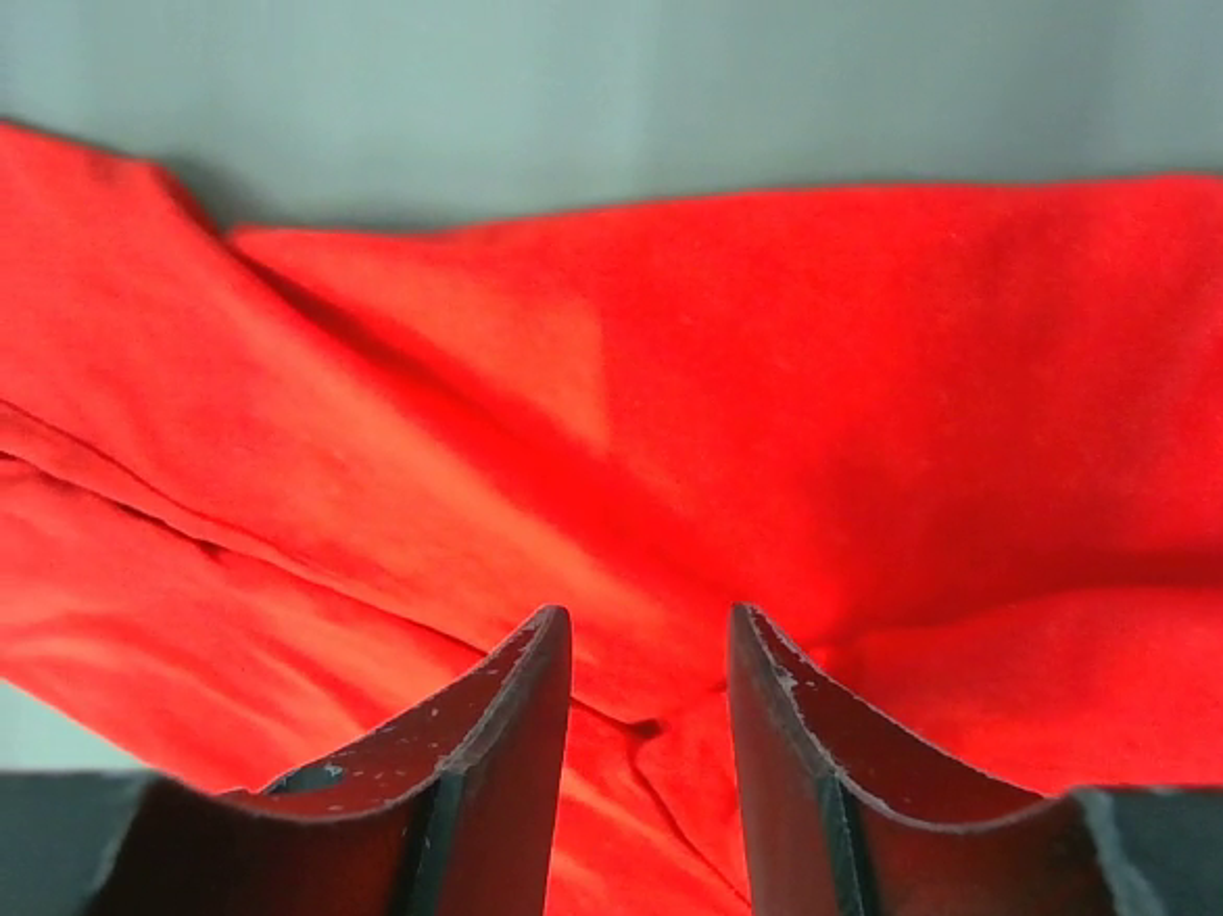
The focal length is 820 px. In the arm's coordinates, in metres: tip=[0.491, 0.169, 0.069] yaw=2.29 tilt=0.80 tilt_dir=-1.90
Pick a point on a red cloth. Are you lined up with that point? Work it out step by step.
Red cloth: at (1004, 437)
Going straight down, the gripper lands at: (725, 569)
Gap right in the picture ~ 0.055 m
Gap up in the picture ~ 0.033 m
Picture right, in the arm's axes = (cos(yaw), sin(yaw)) = (cos(2.29), sin(2.29)) = (-0.659, 0.752)
Picture up, in the arm's axes = (-sin(yaw), cos(yaw)) = (-0.752, -0.659)
Move = gap right * picture right + gap up * picture up = 0.055 * (-0.659, 0.752) + 0.033 * (-0.752, -0.659) = (-0.061, 0.020) m
Goal = tip + move = (0.491, 0.169) + (-0.061, 0.020) = (0.430, 0.189) m
Distance to move = sqrt((-0.061)**2 + 0.020**2) = 0.064 m
Lined up (within 0.02 m)? 0.064 >= 0.02, so no
